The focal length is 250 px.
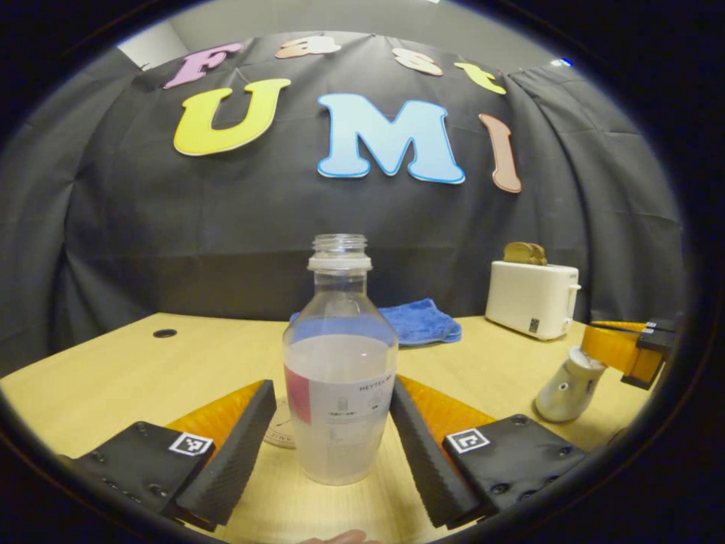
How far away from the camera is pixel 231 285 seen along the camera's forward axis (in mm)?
531

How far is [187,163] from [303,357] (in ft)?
2.336

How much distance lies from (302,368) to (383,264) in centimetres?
48.5

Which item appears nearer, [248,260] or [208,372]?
[208,372]

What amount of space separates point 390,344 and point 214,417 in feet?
0.316

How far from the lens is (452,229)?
23.30 inches

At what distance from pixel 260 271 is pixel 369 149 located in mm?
444

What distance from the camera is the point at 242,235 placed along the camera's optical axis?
523 millimetres

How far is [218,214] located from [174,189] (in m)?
0.186

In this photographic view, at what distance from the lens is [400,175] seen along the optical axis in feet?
1.843

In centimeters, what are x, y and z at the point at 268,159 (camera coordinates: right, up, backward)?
(-22.6, 32.9, -51.6)

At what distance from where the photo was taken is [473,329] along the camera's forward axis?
20.78 inches

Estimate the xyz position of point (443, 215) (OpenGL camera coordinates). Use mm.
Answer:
(214, 163, -585)

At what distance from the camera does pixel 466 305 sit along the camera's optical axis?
61.9cm

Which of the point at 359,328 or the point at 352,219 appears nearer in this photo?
the point at 359,328

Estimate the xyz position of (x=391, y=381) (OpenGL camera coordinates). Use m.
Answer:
(0.018, -0.066, -0.117)

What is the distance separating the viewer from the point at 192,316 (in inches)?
20.84

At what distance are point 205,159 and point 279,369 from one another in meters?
0.626

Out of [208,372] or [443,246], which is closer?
[208,372]

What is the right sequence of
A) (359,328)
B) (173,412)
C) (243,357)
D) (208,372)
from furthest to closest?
(243,357) > (208,372) > (173,412) > (359,328)

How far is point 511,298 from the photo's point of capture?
19.84 inches

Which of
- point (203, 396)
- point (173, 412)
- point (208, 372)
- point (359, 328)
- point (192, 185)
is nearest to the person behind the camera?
point (359, 328)

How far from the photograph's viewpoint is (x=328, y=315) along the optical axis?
0.364 ft
